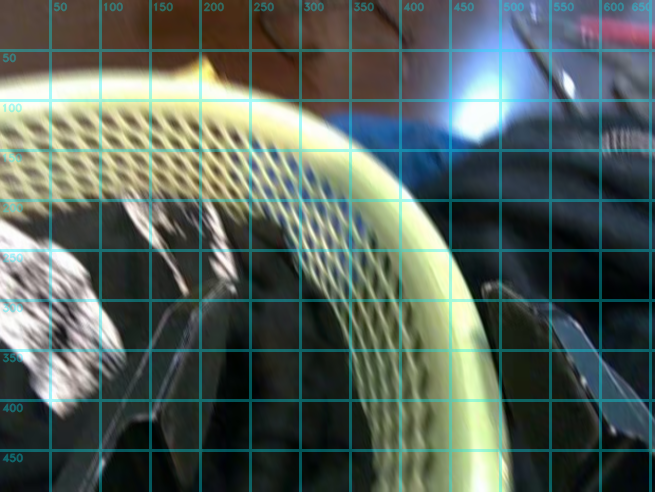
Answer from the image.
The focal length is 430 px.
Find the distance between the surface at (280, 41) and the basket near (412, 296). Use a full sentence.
The straight-line distance between the surface at (280, 41) and the basket near (412, 296) is 36.1 cm.
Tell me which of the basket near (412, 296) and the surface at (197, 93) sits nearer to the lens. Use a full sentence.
When the basket near (412, 296) and the surface at (197, 93) are compared by distance to the camera, the closer is the basket near (412, 296).
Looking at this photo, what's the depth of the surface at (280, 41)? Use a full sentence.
The distance between the lens and the surface at (280, 41) is 41.8 cm.
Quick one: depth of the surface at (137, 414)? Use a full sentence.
The surface at (137, 414) has a depth from the camera of 6.4 cm.
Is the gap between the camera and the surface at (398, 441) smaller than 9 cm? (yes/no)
no
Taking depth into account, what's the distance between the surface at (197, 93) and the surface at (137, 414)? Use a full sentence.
In the real scene, the surface at (197, 93) and the surface at (137, 414) are separated by 17.2 cm, point to point.
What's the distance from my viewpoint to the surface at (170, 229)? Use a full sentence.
The surface at (170, 229) sits 22.2 cm from the camera.
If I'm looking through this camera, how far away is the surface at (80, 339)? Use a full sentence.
In camera coordinates, the surface at (80, 339) has a depth of 18.2 cm.
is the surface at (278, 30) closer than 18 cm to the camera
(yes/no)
no
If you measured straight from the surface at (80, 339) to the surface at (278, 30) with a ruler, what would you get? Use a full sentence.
The segment joining the surface at (80, 339) and the surface at (278, 30) has a length of 36.4 cm.
